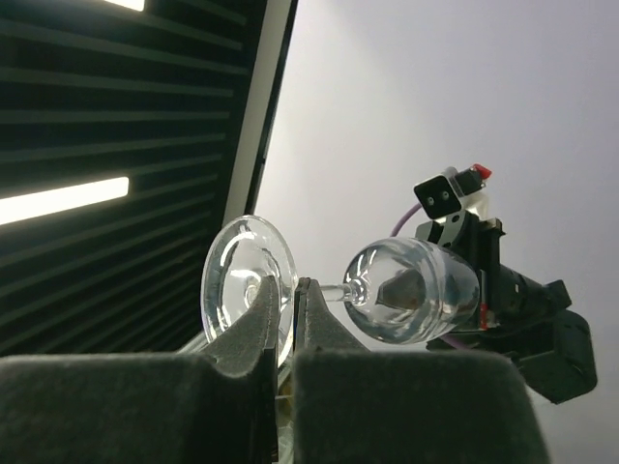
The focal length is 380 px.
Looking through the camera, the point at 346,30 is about 0.7 metres away.
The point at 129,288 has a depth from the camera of 2.6 metres.
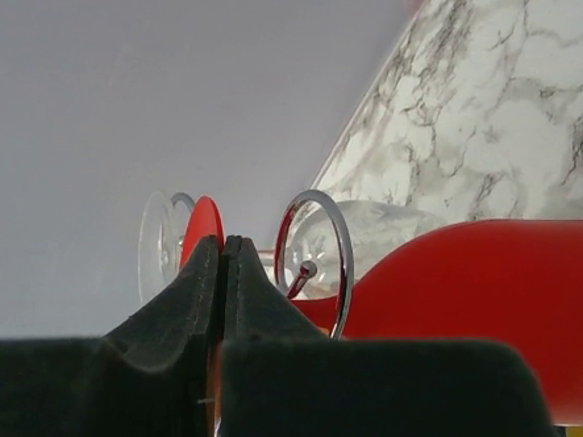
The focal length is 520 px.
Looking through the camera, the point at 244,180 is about 0.7 metres away.
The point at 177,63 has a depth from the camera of 0.5 metres.
